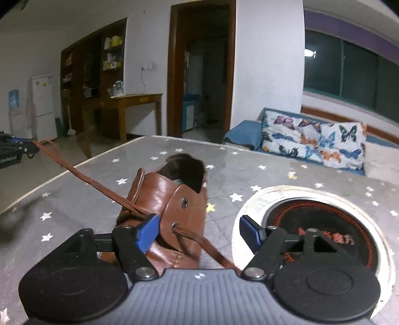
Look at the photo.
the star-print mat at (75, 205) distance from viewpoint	0.28 m.
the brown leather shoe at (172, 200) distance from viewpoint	0.19 m.
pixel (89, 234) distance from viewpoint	0.07 m.
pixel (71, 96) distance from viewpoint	3.13 m.
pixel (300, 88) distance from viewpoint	1.62 m.
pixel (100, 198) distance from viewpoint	0.31 m.
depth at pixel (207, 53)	3.61 m.
